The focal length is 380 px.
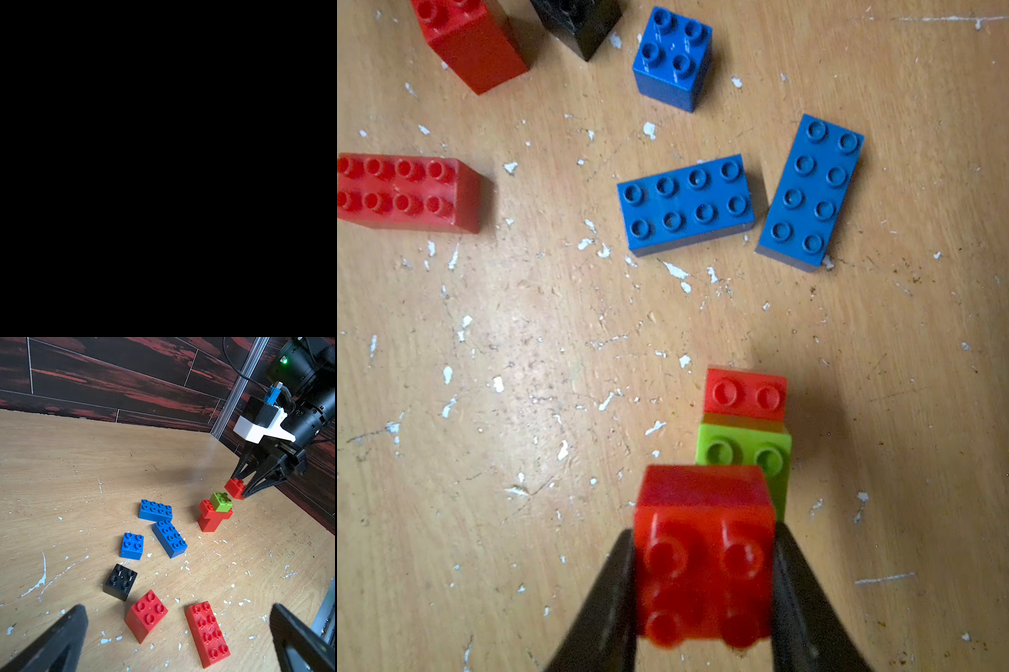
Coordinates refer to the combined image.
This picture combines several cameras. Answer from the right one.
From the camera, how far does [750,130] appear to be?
0.200 m

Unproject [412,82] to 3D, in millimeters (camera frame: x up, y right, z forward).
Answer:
(134, -147, 219)

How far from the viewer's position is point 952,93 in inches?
7.53

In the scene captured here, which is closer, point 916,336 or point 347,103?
point 916,336

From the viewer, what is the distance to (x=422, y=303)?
218 millimetres

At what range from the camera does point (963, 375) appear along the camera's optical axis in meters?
0.191

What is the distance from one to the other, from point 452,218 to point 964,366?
27.5 cm

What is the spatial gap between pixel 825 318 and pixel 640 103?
148 mm

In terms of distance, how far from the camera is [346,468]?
22.3cm

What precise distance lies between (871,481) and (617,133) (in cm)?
22.1

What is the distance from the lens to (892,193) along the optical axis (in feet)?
0.636

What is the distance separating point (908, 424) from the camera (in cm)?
19.3

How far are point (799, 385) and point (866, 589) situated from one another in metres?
0.106

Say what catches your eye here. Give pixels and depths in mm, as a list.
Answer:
- small red square studded brick (702, 559): 80 mm

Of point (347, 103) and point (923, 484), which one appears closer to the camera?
point (923, 484)

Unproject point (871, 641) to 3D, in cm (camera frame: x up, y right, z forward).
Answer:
(-15.1, 10.5, 19.5)

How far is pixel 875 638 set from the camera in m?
0.195
